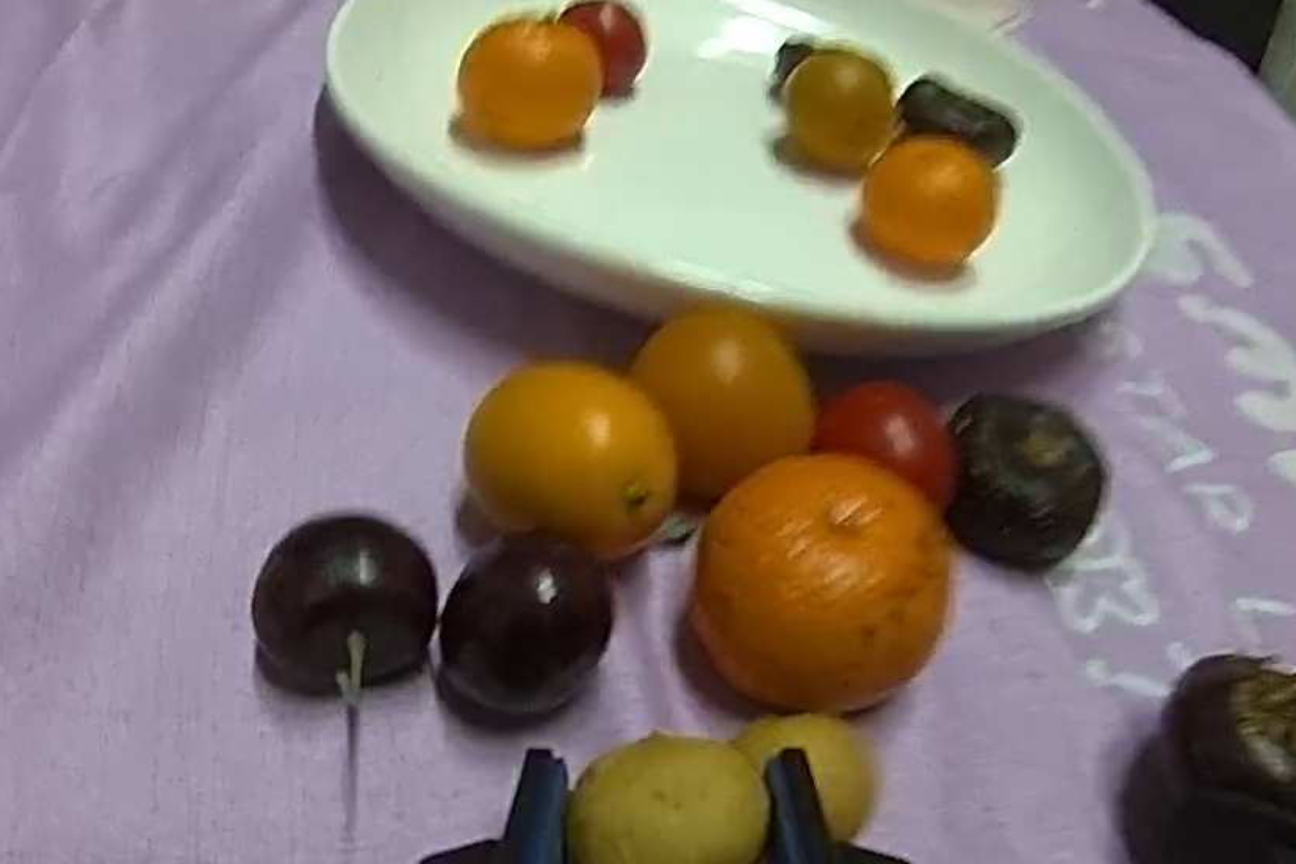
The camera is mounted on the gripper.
Q1. Which direction, left or right, is a sideways-moving arm going if it passes over the small red fruit near x=882, y=423 before the dark plum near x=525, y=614?
A1. Left

Q2. Seen from the camera, does reaching the small red fruit near x=882, y=423 from its right put the hand between the dark plum and the small red fruit near x=882, y=423?
A2. No

Q3. Taking the top-left corner as the origin, which would have the minimum y pixel coordinate, the small red fruit near x=882, y=423 or the dark plum?
A3. The small red fruit

